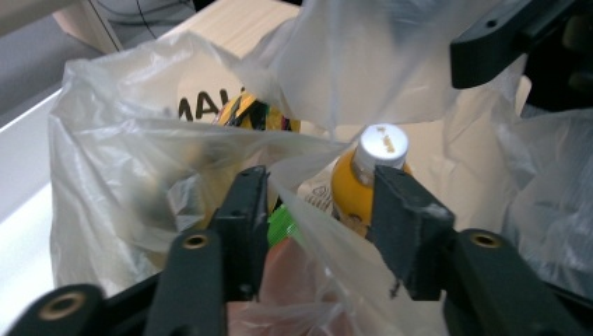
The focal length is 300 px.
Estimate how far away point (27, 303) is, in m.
0.303
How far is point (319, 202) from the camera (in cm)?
33.4
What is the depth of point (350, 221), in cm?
22.4
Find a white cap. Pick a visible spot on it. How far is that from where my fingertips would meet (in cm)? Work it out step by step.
Where the fingertips would meet: at (321, 188), depth ≈ 11.4 cm
White cap: at (382, 150), depth ≈ 18.2 cm
Forward = object depth − fingertip depth = 18.2 − 11.4 = 6.8 cm
Right of the fingertips ≈ 4.2 cm
Down from the fingertips ≈ -1.8 cm
Straight-line distance = √(forward² + right² + down²) = √(6.8² + 4.2² + (-1.8)²) = 8.2 cm
